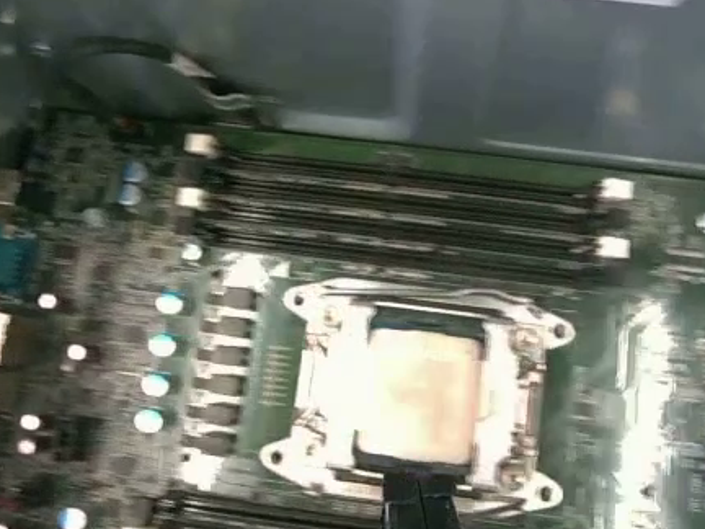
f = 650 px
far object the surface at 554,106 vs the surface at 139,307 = The surface at 139,307.
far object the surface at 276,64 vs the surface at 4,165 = The surface at 4,165.
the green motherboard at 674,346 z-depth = 226 mm.
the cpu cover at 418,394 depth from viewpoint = 222 mm.
